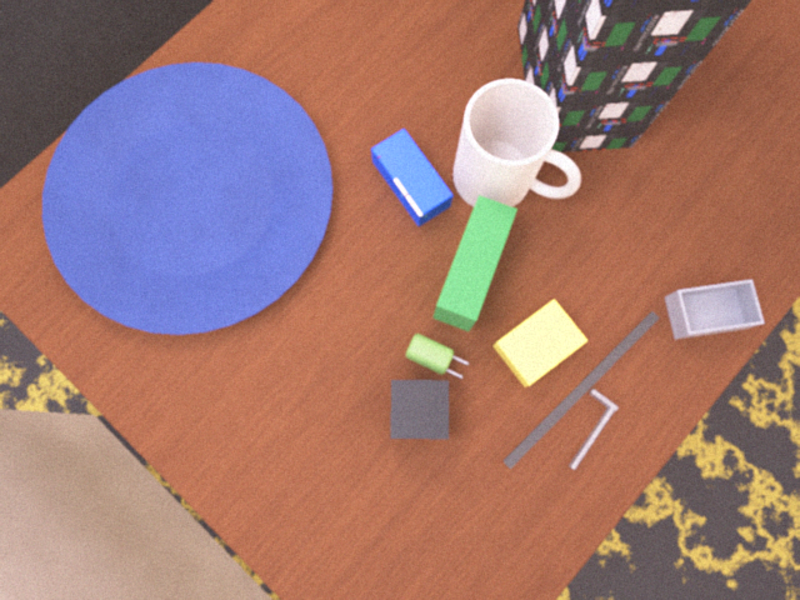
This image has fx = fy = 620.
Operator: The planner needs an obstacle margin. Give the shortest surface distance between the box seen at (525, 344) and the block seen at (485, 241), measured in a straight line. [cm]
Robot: 2.5 cm.
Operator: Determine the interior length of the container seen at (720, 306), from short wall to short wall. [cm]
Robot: 6.3 cm.
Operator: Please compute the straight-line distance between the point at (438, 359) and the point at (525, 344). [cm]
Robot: 7.7 cm.
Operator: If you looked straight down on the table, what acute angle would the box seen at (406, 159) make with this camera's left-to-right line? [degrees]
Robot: 56°.
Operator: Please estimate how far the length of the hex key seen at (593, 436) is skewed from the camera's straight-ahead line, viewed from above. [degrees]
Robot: 36°.
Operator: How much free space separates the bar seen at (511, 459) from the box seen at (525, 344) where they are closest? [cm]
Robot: 2.3 cm.
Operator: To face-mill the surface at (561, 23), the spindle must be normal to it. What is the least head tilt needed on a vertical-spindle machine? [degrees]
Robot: 90°.
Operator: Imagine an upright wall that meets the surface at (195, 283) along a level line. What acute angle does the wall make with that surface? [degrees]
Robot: 73°.
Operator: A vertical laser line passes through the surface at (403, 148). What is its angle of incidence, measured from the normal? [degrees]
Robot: 0°.
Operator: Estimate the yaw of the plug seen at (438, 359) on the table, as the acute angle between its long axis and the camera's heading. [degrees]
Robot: 65°.
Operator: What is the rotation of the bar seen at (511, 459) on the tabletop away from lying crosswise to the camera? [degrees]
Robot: 43°.
